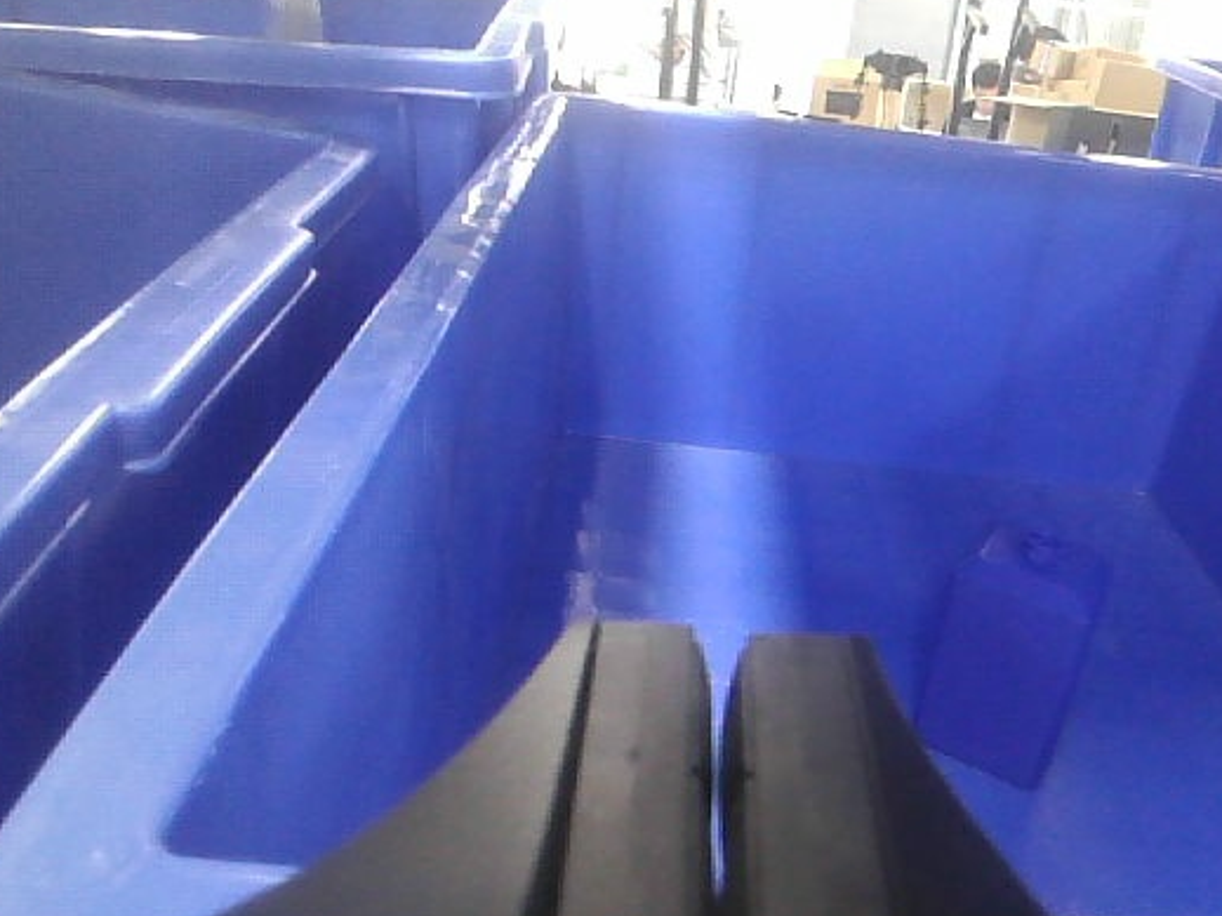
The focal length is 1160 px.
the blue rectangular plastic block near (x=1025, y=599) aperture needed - 4 cm
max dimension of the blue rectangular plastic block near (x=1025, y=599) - 8 cm
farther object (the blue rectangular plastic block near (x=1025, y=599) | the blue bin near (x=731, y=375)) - The blue bin
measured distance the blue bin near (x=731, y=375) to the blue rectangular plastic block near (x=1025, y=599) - 24 cm
